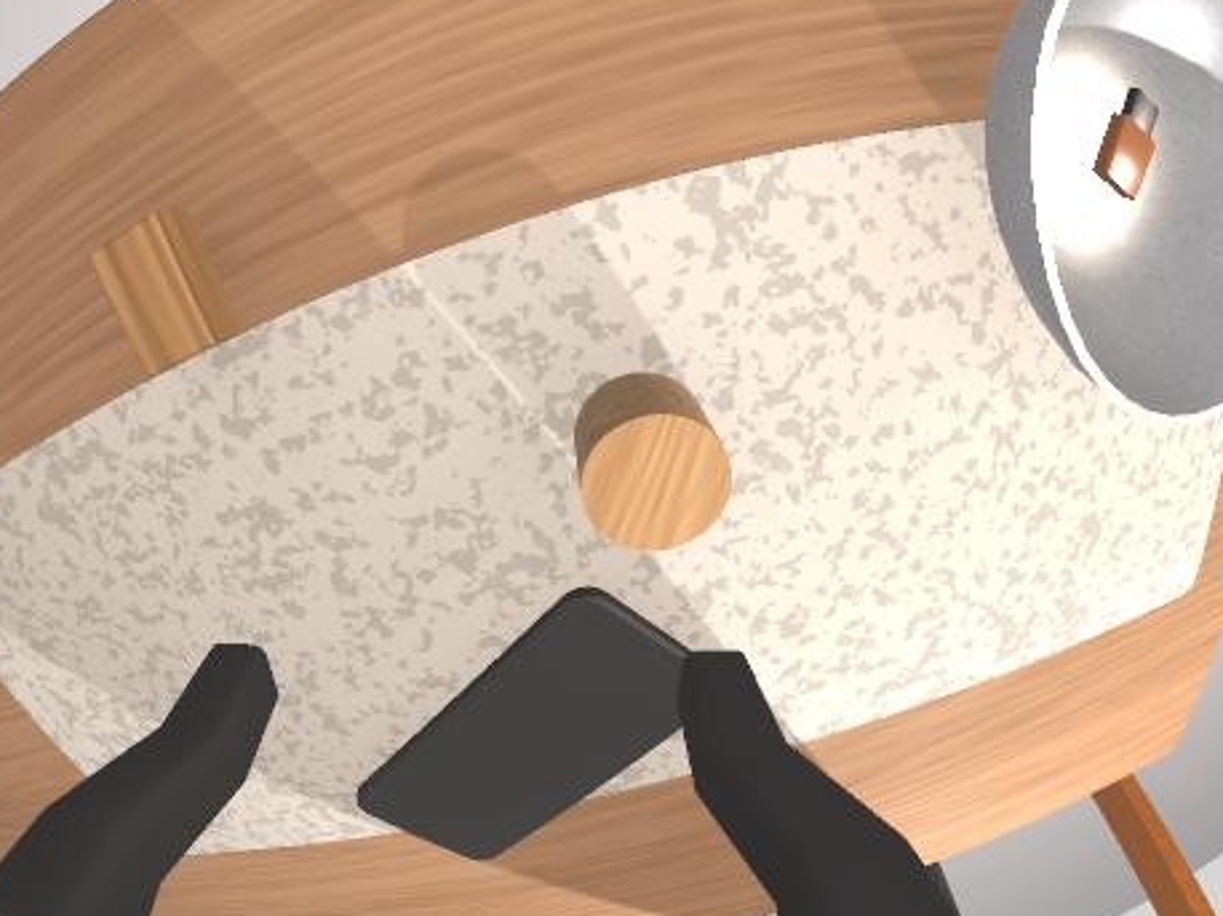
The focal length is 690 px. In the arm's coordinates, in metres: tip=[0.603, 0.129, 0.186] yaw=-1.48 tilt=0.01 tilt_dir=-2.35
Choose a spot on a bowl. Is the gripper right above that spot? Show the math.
Bowl: at (1192, 228)
Where the gripper would land: (499, 414)
Gap right in the picture ~ 0.221 m
Gap up in the picture ~ 0.087 m
Picture right, in the arm's axes = (cos(yaw), sin(yaw)) = (cos(-1.48), sin(-1.48)) = (0.091, -0.996)
Picture up, in the arm's axes = (-sin(yaw), cos(yaw)) = (0.996, 0.091)
Move = gap right * picture right + gap up * picture up = 0.221 * (0.091, -0.996) + 0.087 * (0.996, 0.091) = (0.107, -0.212) m
New position = tip + move = (0.603, 0.129) + (0.107, -0.212) = (0.710, -0.083) m
Length of the move = sqrt(0.107**2 + (-0.212)**2) = 0.237 m
Lined up (within 0.02 m)? 0.237 >= 0.02, so no
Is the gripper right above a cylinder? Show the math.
Cylinder: at (650, 463)
Where the gripper would land: (499, 414)
Gap right in the picture ~ 0.038 m
Gap up in the picture ~ 0.000 m
Picture right, in the arm's axes = (cos(yaw), sin(yaw)) = (cos(-1.48), sin(-1.48)) = (0.091, -0.996)
Picture up, in the arm's axes = (-sin(yaw), cos(yaw)) = (0.996, 0.091)
Move = gap right * picture right + gap up * picture up = 0.038 * (0.091, -0.996) + 0.000 * (0.996, 0.091) = (0.003, -0.038) m
New position = tip + move = (0.603, 0.129) + (0.003, -0.038) = (0.606, 0.091) m
Length of the move = sqrt(0.003**2 + (-0.038)**2) = 0.038 m
Lined up (within 0.02 m)? 0.038 >= 0.02, so no
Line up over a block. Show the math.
Block: at (164, 289)
Where the gripper would land: (499, 414)
Gap right in the picture ~ -0.085 m
Gap up in the picture ~ 0.046 m
Picture right, in the arm's axes = (cos(yaw), sin(yaw)) = (cos(-1.48), sin(-1.48)) = (0.091, -0.996)
Picture up, in the arm's axes = (-sin(yaw), cos(yaw)) = (0.996, 0.091)
Move = gap right * picture right + gap up * picture up = -0.085 * (0.091, -0.996) + 0.046 * (0.996, 0.091) = (0.038, 0.089) m
New position = tip + move = (0.603, 0.129) + (0.038, 0.089) = (0.641, 0.218) m
Length of the move = sqrt(0.038**2 + 0.089**2) = 0.097 m
Lined up before the move (within 0.02 m)? 0.097 >= 0.02, so no
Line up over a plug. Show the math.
Plug: at (1128, 145)
Where the gripper would land: (499, 414)
Gap right in the picture ~ 0.184 m
Gap up in the picture ~ 0.105 m
Picture right, in the arm's axes = (cos(yaw), sin(yaw)) = (cos(-1.48), sin(-1.48)) = (0.091, -0.996)
Picture up, in the arm's axes = (-sin(yaw), cos(yaw)) = (0.996, 0.091)
Move = gap right * picture right + gap up * picture up = 0.184 * (0.091, -0.996) + 0.105 * (0.996, 0.091) = (0.121, -0.174) m
New position = tip + move = (0.603, 0.129) + (0.121, -0.174) = (0.724, -0.045) m
Length of the move = sqrt(0.121**2 + (-0.174)**2) = 0.212 m
Lined up before the move (within 0.02 m)? 0.212 >= 0.02, so no
